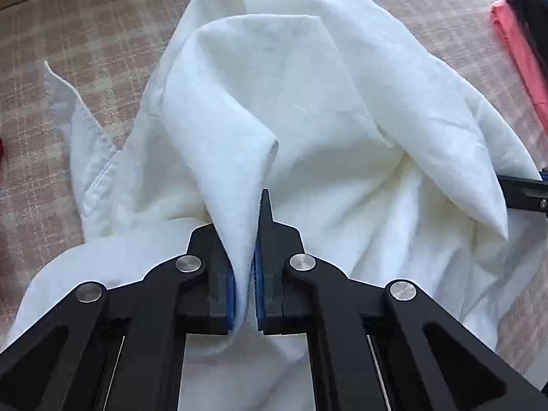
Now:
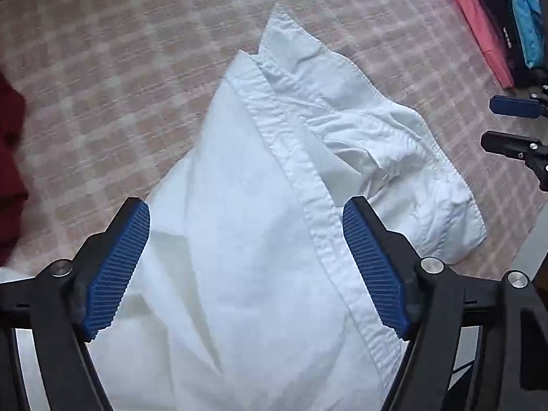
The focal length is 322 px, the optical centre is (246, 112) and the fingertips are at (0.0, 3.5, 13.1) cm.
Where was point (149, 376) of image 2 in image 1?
out of view
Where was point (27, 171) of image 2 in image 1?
out of view
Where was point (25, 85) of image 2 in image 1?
[6, 121]
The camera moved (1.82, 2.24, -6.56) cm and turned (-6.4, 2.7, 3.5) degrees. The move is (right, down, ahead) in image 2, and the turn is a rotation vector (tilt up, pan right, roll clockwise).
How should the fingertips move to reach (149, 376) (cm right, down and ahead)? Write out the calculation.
In image 1: out of view, so can't triangulate
Estimated depth ≈ 18.4 cm
Right of the camera ≈ -7.8 cm
Down from the camera ≈ 21.1 cm
From the fingertips = (right, down, depth) - fingertips = (-7.8, 21.1, 18.4) - (0.0, 3.5, 13.1) = (-7.8, 17.6, 5.3) cm
Would closing now pinch that exact spot? no
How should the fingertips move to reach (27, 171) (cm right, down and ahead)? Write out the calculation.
In image 1: out of view, so can't triangulate
Estimated depth ≈ 23.0 cm
Right of the camera ≈ -19.2 cm
Down from the camera ≈ 5.2 cm
From the fingertips = (right, down, depth) - fingertips = (-19.2, 5.2, 23.0) - (0.0, 3.5, 13.1) = (-19.2, 1.7, 9.9) cm
Would closing now pinch that exact spot? no
